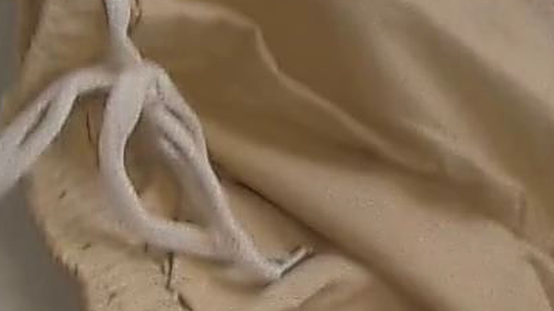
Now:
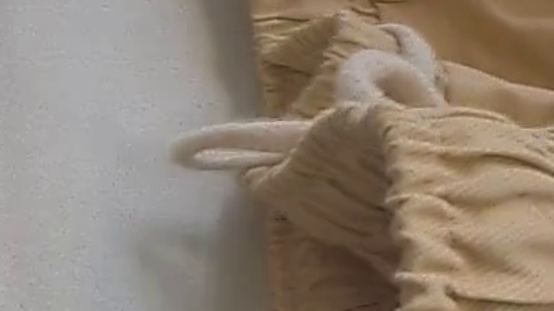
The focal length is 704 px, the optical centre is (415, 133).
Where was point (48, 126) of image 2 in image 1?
out of view
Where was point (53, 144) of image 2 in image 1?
out of view
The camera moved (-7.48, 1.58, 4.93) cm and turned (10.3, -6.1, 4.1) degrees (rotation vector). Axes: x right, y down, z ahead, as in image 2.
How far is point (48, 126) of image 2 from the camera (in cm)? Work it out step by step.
Match in image 1: out of view, so can't triangulate
Depth by eye ≈ 12.7 cm
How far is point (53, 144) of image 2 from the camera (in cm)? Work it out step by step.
Match in image 1: out of view, so can't triangulate
Depth by eye ≈ 12.6 cm
